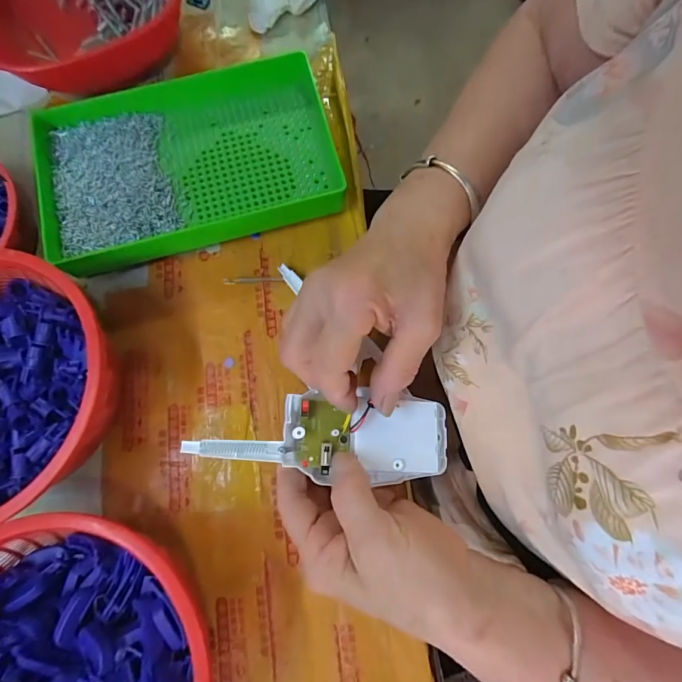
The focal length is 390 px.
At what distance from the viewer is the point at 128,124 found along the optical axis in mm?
347

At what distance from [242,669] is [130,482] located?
0.15m

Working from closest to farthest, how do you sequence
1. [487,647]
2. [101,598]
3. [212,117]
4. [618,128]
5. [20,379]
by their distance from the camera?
[618,128] < [487,647] < [101,598] < [20,379] < [212,117]

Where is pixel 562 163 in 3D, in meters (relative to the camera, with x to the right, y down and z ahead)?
(0.104, -0.084, 0.185)

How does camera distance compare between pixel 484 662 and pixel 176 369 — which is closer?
pixel 484 662

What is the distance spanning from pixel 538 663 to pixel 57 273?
1.175 feet

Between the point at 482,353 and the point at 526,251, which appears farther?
the point at 482,353

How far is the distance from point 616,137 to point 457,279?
0.12 metres

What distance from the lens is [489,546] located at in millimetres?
283

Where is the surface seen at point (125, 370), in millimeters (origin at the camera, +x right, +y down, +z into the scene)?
(-174, 24, 318)

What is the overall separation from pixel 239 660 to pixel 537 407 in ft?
0.87

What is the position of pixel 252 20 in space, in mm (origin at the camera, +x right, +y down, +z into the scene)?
(-87, -318, 389)

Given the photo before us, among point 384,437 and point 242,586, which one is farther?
point 242,586

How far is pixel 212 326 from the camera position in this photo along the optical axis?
0.33 meters

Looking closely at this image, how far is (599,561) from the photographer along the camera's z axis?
17.4cm

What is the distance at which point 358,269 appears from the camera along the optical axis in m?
0.21

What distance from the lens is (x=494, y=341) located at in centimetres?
24.2

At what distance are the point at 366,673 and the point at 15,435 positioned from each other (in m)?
0.29

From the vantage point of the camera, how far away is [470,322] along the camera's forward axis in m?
0.26

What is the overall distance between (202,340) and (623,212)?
0.944ft

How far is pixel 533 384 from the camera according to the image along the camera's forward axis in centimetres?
20.6

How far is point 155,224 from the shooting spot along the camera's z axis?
0.33m

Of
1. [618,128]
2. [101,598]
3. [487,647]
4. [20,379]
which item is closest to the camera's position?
[618,128]
